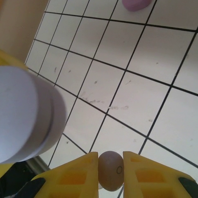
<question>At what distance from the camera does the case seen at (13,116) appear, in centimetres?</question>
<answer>It's 5.9 centimetres away.</answer>
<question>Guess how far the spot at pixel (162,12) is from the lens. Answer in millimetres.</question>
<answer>308 millimetres.</answer>
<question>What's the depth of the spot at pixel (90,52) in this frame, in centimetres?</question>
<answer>That's 40.7 centimetres.</answer>
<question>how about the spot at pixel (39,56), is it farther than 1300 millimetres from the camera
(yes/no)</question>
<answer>no</answer>
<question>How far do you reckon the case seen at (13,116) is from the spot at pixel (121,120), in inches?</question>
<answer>Roughly 10.9 inches in a straight line.</answer>
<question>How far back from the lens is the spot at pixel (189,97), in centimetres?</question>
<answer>I'd estimate 25.5 centimetres.</answer>
